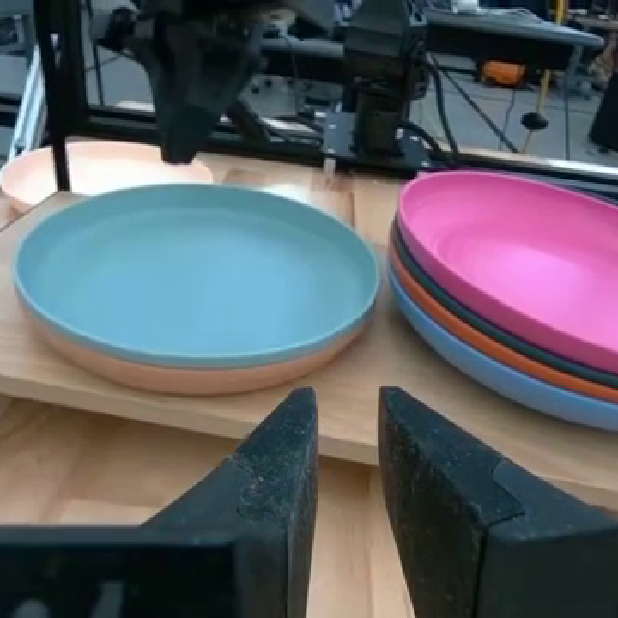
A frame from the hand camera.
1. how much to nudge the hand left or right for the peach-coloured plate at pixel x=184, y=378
left: 5.8 cm
